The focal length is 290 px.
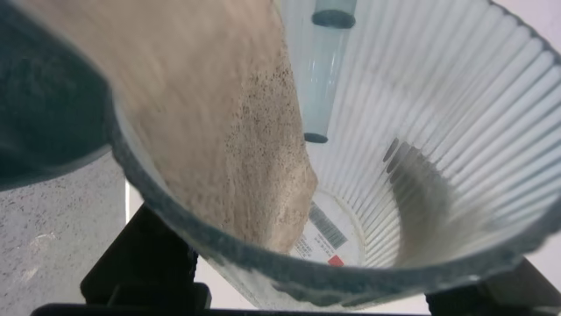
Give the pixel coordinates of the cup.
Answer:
(438, 132)

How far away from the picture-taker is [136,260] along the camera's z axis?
70 millimetres

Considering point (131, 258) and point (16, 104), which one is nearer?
point (131, 258)

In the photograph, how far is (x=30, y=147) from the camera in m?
0.101

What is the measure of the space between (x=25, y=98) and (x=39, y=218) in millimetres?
176

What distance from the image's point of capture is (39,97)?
0.381 feet

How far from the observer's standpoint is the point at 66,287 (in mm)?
346

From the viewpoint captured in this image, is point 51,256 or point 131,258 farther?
point 51,256

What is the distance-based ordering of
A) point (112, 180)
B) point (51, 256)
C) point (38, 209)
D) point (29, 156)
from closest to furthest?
point (29, 156) → point (38, 209) → point (51, 256) → point (112, 180)

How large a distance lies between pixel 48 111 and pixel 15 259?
19.9cm

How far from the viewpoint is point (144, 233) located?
7.8 cm

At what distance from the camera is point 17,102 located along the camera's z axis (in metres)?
0.110

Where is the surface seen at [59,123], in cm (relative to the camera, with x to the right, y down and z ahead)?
(-9.0, -1.6, 11.5)

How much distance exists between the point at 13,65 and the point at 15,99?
0.016 metres

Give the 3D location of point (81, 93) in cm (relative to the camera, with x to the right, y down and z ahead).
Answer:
(-8.9, -3.0, 12.7)

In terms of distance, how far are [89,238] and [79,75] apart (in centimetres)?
28.9

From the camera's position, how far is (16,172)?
3.55 inches

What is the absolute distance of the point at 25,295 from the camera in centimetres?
27.3
